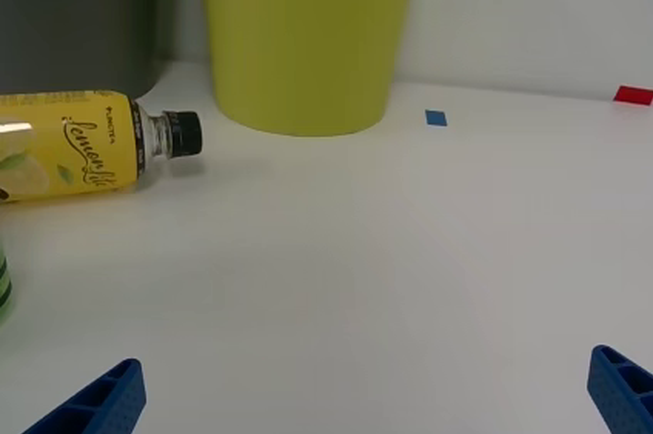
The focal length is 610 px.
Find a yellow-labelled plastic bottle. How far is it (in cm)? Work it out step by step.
Location: (53, 143)
Edge pixels: (96, 91), (102, 190)
Size in the image = sqrt((102 - 96)^2 + (190 - 91)^2) = 99 px
Real size: about 6.1 cm
Depth = focal length * real size / size in the image = 610 * 6.1 / 99 = 37.6 cm
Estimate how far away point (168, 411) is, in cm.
25.1
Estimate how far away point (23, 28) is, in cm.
45.8
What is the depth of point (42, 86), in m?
0.49
